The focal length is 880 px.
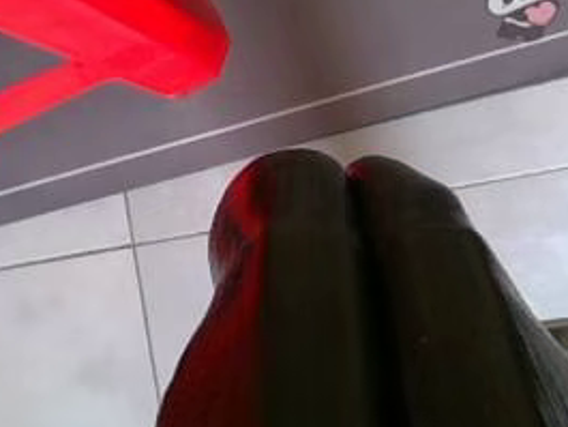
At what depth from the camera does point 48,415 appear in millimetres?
698

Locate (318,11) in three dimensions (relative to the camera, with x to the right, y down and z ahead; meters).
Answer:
(0.025, -0.147, 0.627)

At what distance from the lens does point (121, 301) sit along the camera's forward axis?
0.682 meters

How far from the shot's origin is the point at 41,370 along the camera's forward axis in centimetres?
69.6

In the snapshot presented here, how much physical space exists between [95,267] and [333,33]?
0.256m

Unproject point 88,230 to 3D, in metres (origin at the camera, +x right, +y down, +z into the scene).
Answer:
(-0.151, 0.012, 0.678)

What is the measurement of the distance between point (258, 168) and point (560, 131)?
557 millimetres

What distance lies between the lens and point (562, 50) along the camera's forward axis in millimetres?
606

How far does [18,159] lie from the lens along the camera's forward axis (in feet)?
2.232

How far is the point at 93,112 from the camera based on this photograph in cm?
66.4

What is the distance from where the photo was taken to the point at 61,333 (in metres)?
0.691

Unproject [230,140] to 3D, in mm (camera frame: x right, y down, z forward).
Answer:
(-40, -55, 648)

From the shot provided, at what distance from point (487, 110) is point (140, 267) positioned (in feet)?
0.936

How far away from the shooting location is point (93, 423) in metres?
0.694

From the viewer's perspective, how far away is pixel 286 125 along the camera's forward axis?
63.9 cm
